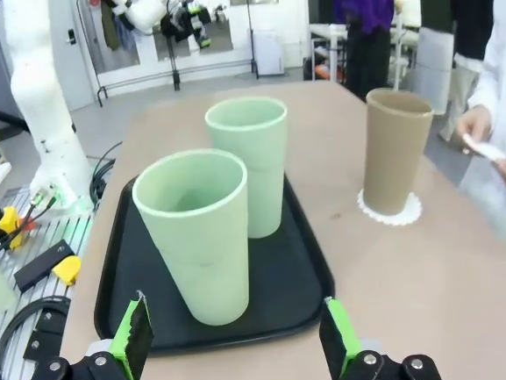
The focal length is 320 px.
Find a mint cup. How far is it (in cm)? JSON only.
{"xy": [189, 197], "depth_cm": 27.8}
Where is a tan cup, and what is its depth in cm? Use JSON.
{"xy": [400, 116], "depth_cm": 29.8}
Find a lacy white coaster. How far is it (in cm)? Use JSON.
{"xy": [412, 211], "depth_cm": 40.3}
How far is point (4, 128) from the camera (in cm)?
384.5
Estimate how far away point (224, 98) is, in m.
0.795
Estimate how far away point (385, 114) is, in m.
0.311
